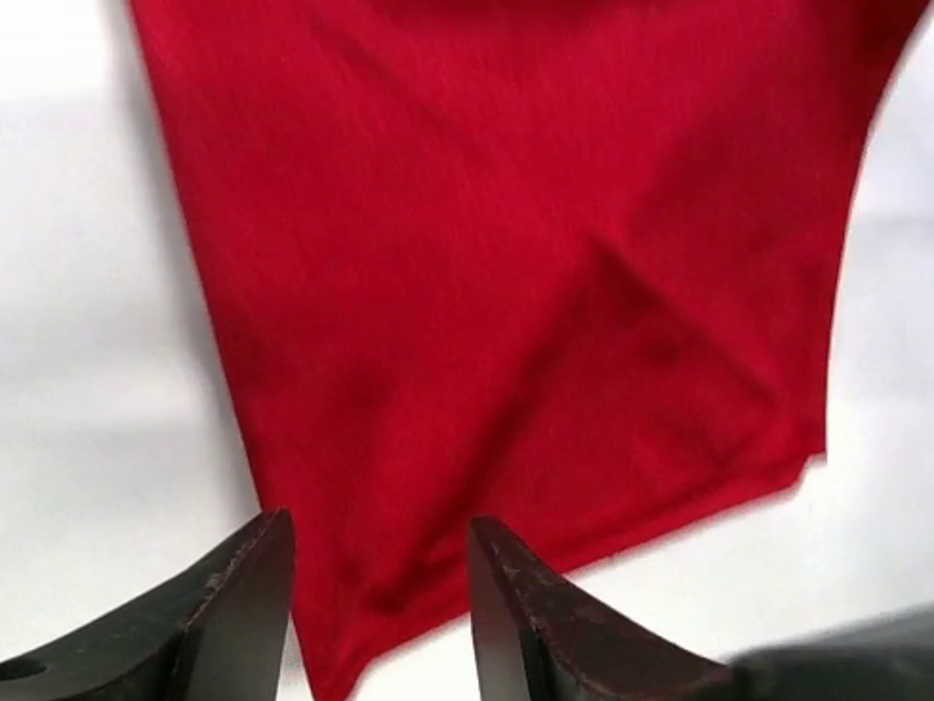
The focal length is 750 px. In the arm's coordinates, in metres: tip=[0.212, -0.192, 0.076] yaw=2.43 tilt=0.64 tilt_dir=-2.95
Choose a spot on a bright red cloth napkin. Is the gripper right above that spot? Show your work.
Bright red cloth napkin: at (519, 225)
Where the gripper would land: (286, 423)
Offset right in the image ≈ 0.073 m
Offset up in the image ≈ 0.048 m
Image right, in the arm's axes = (cos(yaw), sin(yaw)) = (cos(2.43), sin(2.43)) = (-0.757, 0.653)
Image up, in the arm's axes = (-sin(yaw), cos(yaw)) = (-0.653, -0.757)
Move = offset right * image right + offset up * image up = 0.073 * (-0.757, 0.653) + 0.048 * (-0.653, -0.757) = (-0.087, 0.011) m
Target = tip + move = (0.212, -0.192) + (-0.087, 0.011) = (0.125, -0.181) m
Length of the move = sqrt((-0.087)^2 + 0.011^2) = 0.088 m
Lined up (within 0.02 m)? 0.088 >= 0.02, so no
